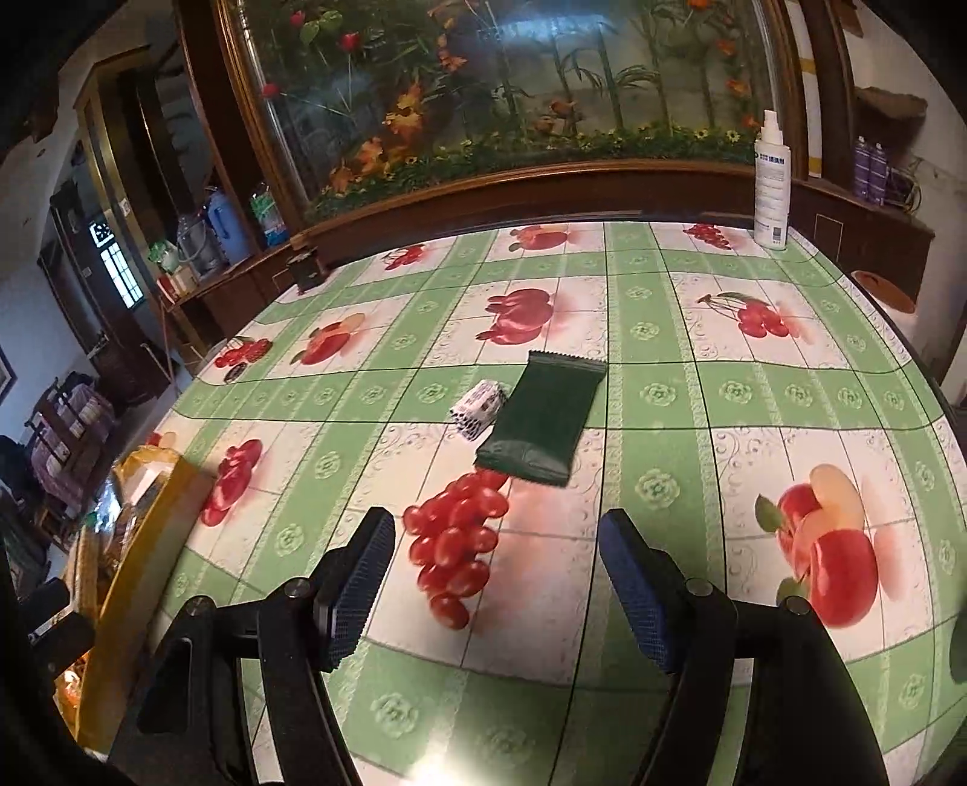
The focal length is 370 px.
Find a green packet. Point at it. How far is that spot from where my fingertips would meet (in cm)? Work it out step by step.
Where the fingertips would meet: at (496, 519), depth ≈ 12.9 cm
Green packet: at (541, 418), depth ≈ 20.8 cm
Forward = object depth - fingertip depth = 20.8 - 12.9 = 7.9 cm
Right of the fingertips ≈ 2.6 cm
Down from the fingertips ≈ -3.6 cm
Straight-line distance = √(forward² + right² + down²) = √(7.9² + 2.6² + (-3.6)²) = 9.1 cm
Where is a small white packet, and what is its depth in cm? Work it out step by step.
Position in the image: (478, 405)
Edges: (457, 430), (502, 384)
Span in the image = √((502 - 457)² + (430 - 384)²) = 64 px
True span ≈ 3.7 cm
Depth = focal length · true span / span in the image = 370 · 3.7 / 64 = 21.4 cm
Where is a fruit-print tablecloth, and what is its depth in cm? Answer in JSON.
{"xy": [659, 484], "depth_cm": 17.0}
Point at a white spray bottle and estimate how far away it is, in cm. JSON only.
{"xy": [772, 182], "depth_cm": 26.1}
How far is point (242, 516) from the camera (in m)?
0.216
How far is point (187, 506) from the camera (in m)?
0.216
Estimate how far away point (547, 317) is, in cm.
29.5
